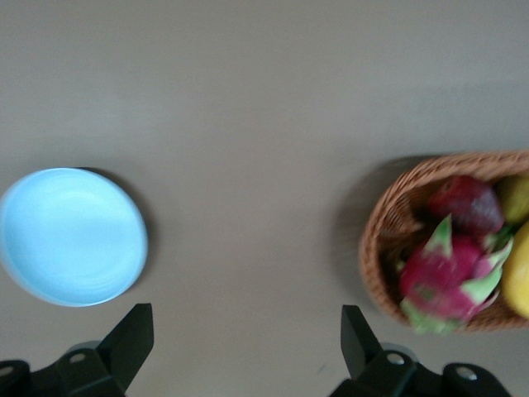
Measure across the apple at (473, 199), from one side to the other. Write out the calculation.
Actual span ≈ 6.8 cm
Edges: (455, 228), (485, 182)
Span in the image = √((485 - 455)² + (228 - 182)²) = 55 px
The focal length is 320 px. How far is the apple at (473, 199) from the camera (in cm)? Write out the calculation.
Depth = focal length · actual span / span in the image = 320 · 6.8 / 55 = 39.6 cm
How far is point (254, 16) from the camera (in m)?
0.41
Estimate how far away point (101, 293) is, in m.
0.46
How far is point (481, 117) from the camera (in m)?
0.44
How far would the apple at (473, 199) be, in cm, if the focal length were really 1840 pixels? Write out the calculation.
Depth = focal length · actual span / span in the image = 1840 · 6.8 / 55 = 227.5 cm
